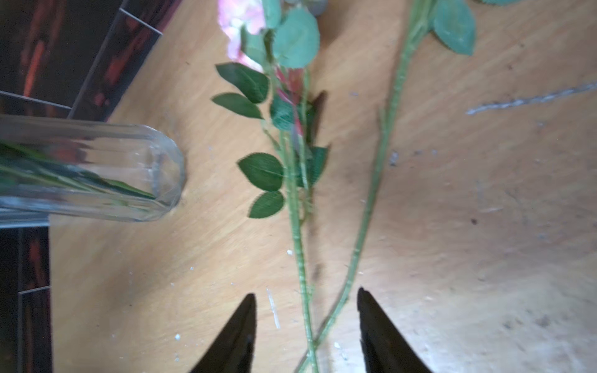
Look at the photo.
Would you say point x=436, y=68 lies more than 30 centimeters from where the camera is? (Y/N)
N

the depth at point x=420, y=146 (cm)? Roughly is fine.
13 centimeters

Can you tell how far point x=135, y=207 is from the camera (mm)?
235 millimeters

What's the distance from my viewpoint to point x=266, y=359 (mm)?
186 millimeters

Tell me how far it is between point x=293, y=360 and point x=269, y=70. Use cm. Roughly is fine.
22 centimeters

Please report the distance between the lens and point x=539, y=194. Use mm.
106 millimeters

